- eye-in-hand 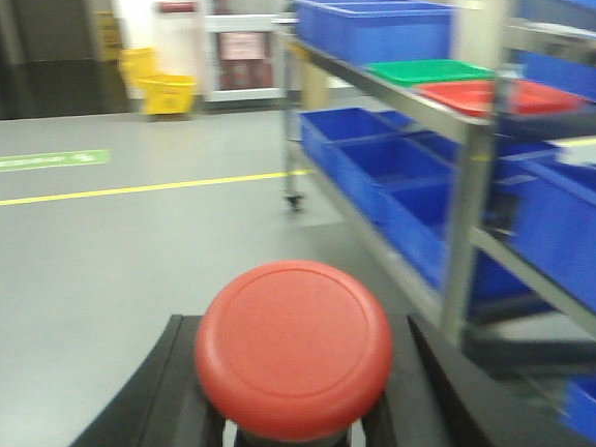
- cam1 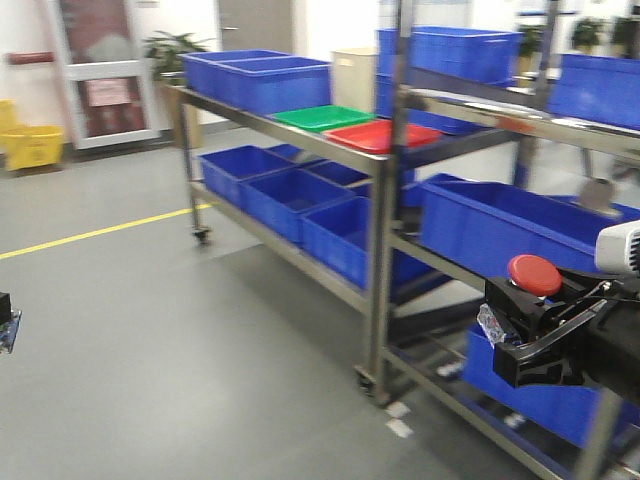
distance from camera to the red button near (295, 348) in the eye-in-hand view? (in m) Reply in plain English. Approximately 0.09 m.
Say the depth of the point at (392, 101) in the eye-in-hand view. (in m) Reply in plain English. Maybe 1.36 m.
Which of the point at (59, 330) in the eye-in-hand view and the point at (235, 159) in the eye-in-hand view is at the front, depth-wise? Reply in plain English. Closer: the point at (59, 330) in the eye-in-hand view
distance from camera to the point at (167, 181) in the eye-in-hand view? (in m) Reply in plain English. Its depth is about 2.98 m.
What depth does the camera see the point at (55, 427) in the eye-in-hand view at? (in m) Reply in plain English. Estimated at 1.42 m.
